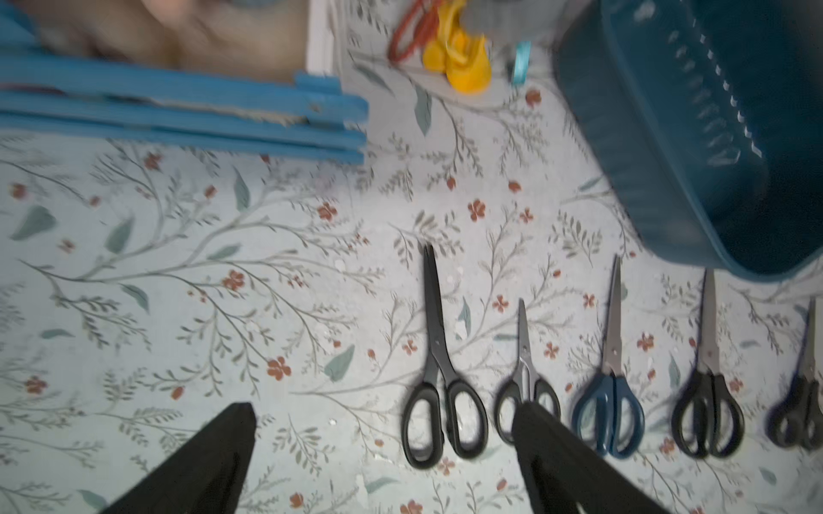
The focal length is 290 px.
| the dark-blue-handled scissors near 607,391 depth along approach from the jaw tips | 109 mm |
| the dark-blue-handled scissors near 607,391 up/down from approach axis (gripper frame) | down 123 mm |
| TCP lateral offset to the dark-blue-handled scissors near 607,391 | right 187 mm |
